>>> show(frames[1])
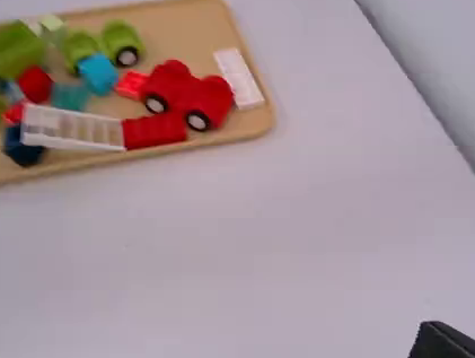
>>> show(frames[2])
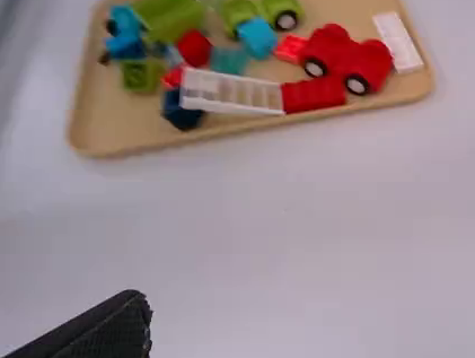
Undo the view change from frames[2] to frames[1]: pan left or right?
left
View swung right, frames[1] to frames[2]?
no
